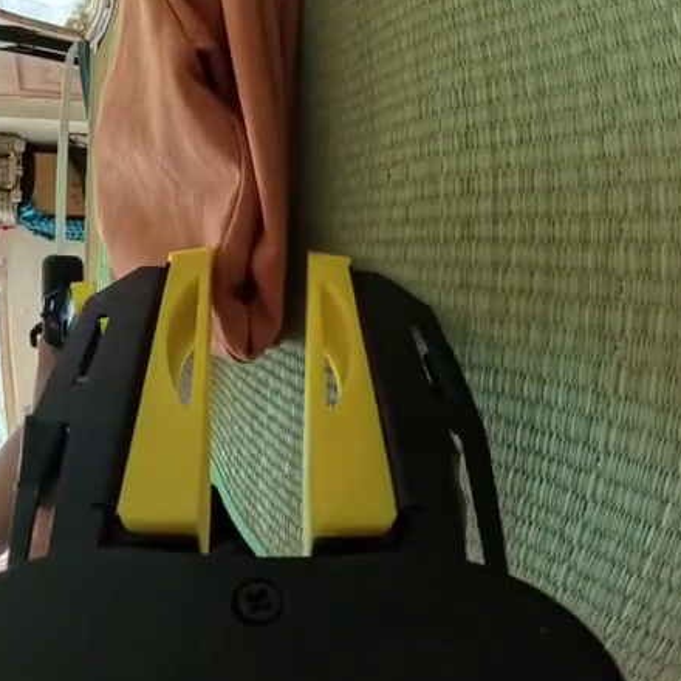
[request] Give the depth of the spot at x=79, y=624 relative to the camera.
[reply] 4.2 cm
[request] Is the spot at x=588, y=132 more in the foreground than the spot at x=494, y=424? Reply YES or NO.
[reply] YES
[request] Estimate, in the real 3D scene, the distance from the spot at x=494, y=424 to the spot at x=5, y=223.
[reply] 296.3 cm
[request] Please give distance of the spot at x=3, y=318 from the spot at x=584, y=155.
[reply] 353.5 cm
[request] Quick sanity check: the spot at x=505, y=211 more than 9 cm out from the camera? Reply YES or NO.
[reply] YES
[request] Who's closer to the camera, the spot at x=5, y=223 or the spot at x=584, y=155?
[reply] the spot at x=584, y=155
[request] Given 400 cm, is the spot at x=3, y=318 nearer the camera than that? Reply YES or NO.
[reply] YES
